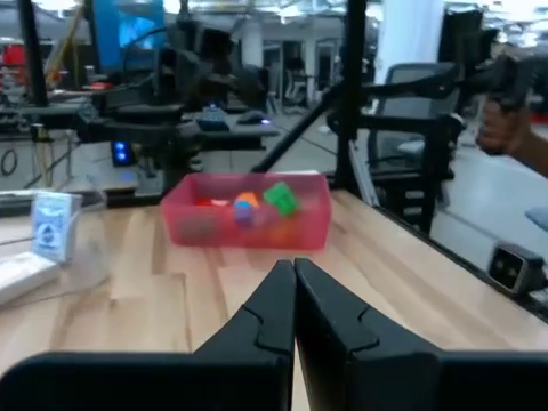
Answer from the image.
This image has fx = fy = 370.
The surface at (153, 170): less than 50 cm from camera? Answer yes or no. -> No
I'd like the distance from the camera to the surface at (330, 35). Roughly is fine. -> 466 cm
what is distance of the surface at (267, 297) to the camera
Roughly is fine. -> 8 cm
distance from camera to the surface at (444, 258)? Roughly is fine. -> 52 cm
